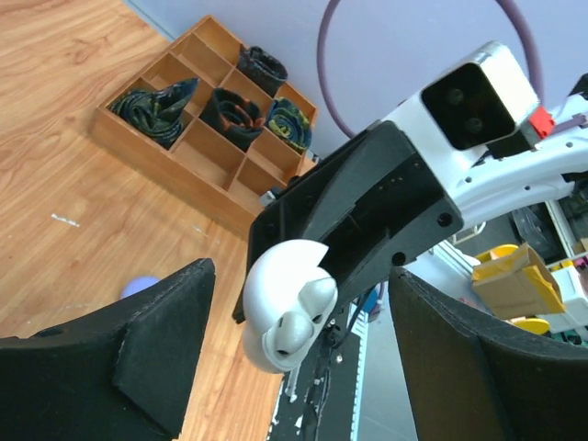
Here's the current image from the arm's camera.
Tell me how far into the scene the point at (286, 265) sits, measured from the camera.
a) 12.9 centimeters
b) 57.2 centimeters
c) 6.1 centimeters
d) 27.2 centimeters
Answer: a)
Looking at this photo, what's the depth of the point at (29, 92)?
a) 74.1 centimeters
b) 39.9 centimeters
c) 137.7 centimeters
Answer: b)
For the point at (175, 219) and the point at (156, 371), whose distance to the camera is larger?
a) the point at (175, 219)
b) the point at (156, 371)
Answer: a)
